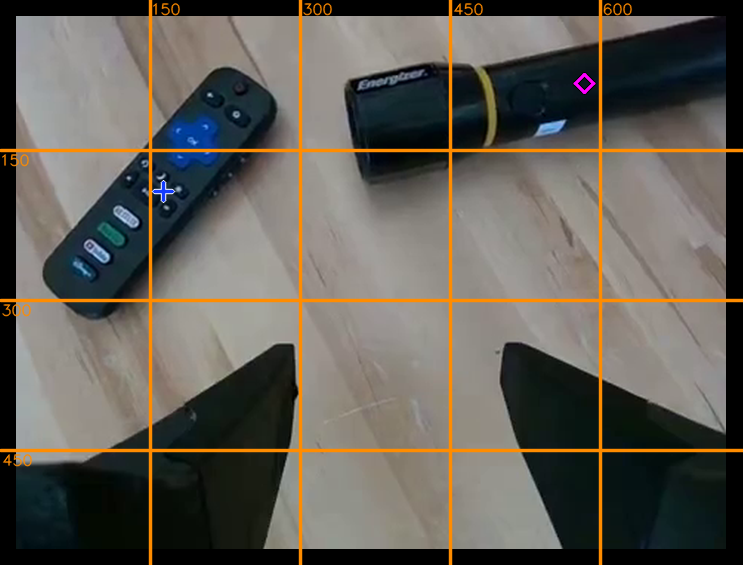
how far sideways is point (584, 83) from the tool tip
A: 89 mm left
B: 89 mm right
B
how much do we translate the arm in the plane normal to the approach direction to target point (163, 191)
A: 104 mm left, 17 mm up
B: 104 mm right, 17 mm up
A
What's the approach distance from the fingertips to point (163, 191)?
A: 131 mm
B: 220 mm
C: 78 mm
A
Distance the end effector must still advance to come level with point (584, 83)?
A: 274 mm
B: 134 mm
B
